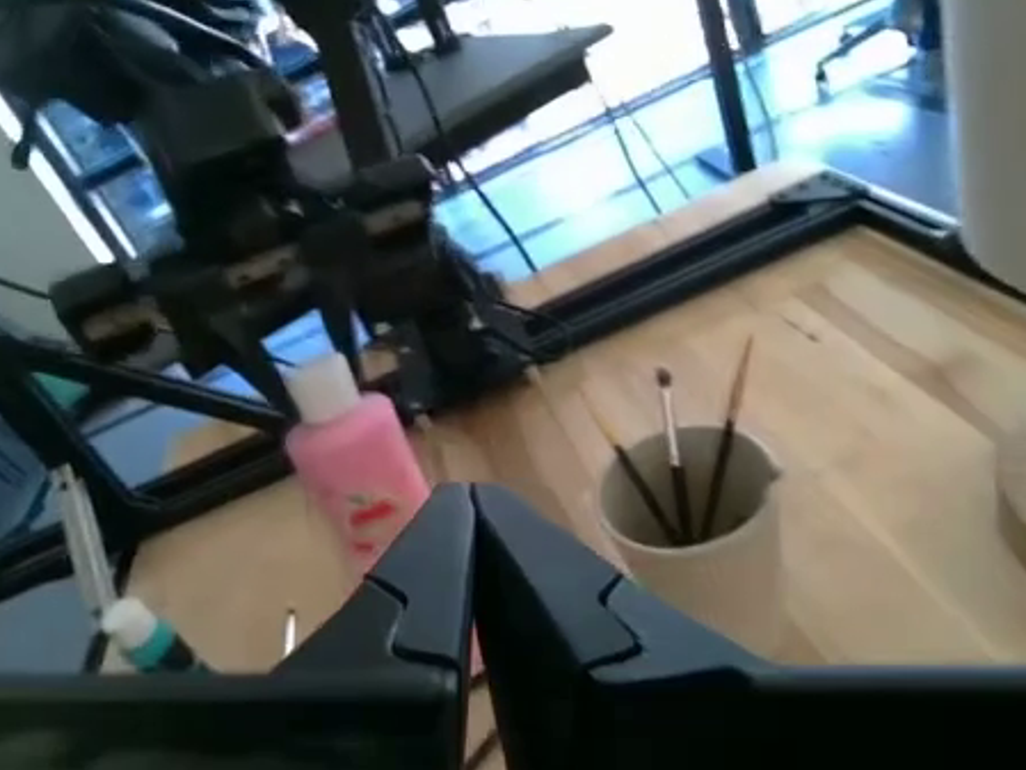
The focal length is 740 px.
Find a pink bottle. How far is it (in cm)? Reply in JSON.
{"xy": [346, 446], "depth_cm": 32.9}
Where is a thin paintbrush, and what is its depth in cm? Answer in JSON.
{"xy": [743, 369], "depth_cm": 53.9}
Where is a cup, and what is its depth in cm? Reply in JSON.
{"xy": [718, 574], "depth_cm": 31.8}
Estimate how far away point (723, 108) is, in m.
2.488
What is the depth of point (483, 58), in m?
1.164
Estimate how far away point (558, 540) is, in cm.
8.2
